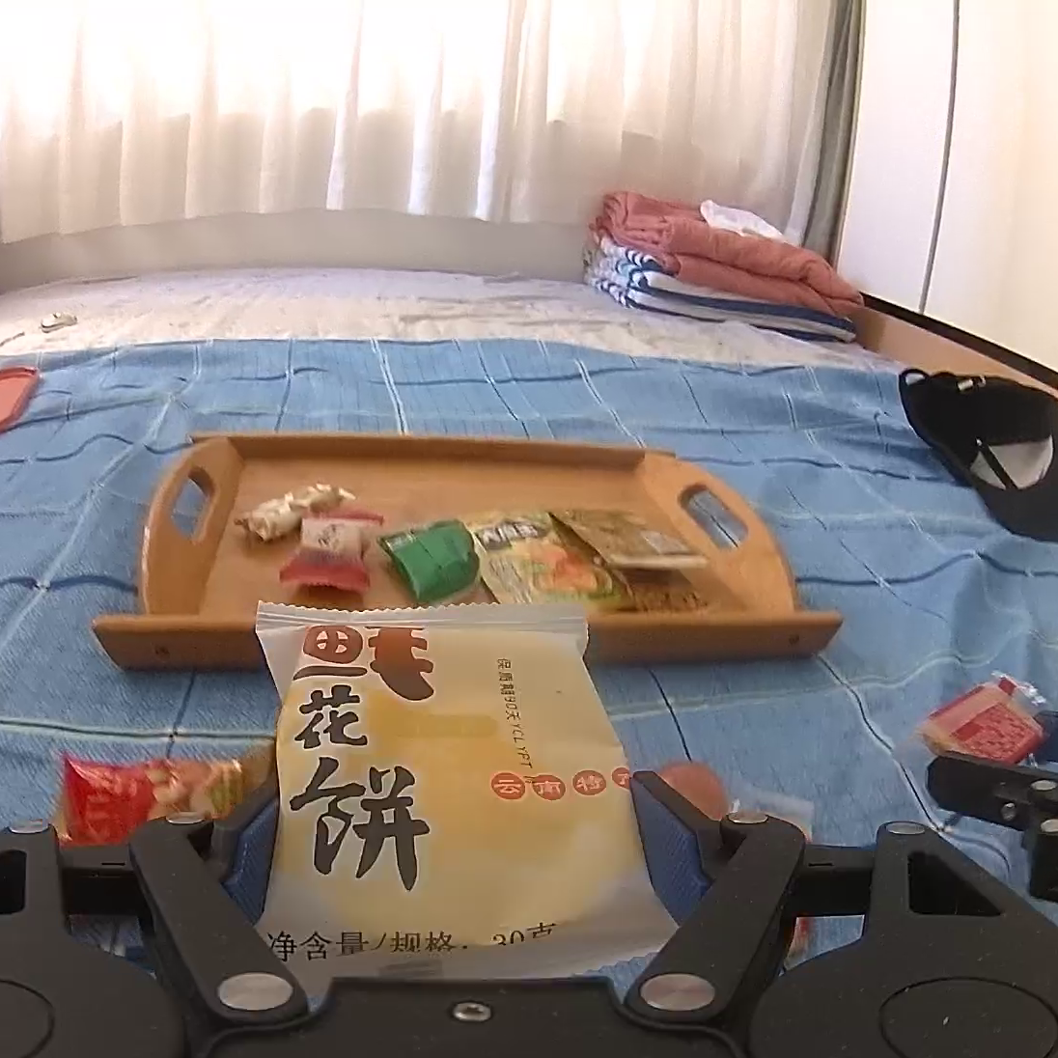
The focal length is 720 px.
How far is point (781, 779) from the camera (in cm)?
28.3
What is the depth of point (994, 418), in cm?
66.7
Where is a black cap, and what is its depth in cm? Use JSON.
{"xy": [965, 416], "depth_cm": 68.6}
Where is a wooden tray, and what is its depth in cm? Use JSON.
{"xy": [204, 581], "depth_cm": 35.8}
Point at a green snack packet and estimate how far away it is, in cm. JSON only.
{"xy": [434, 560], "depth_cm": 36.7}
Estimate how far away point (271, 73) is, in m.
1.241
